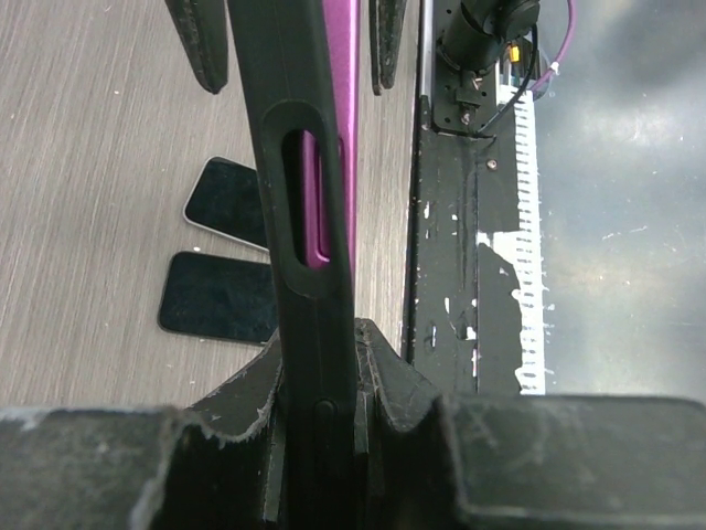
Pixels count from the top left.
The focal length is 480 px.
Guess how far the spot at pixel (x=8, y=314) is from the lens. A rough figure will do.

37 cm.

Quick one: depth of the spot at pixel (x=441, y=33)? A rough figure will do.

52 cm.

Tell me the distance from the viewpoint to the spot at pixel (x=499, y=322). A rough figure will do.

45 cm.

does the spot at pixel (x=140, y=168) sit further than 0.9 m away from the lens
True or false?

False.

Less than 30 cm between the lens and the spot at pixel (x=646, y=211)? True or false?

False.

